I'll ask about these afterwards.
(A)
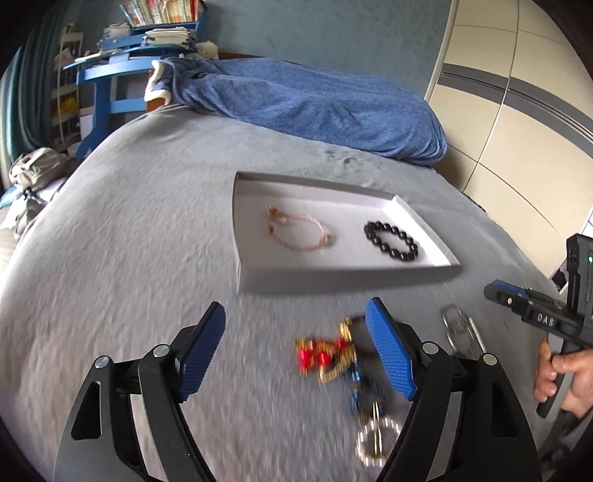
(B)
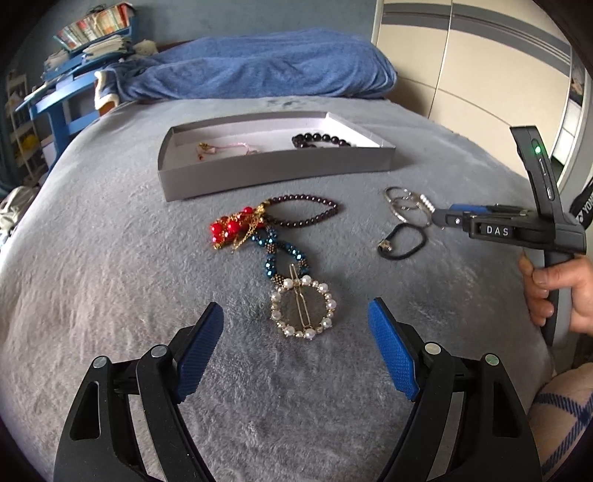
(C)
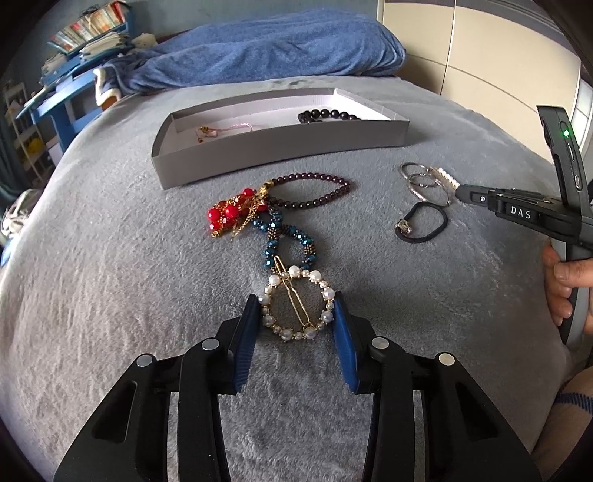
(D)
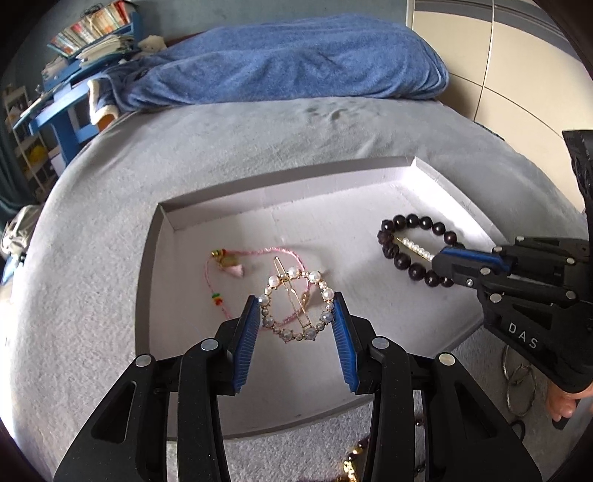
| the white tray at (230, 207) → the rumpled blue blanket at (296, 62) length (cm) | 67.7 |
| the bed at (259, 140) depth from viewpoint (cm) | 33.6 |
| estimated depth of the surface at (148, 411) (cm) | 4.1 |
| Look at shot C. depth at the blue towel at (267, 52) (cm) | 66.5 |
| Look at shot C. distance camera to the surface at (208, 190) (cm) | 18.8 |
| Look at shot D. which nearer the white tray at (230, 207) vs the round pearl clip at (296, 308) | round pearl clip |
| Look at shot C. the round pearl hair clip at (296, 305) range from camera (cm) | 11.6 |
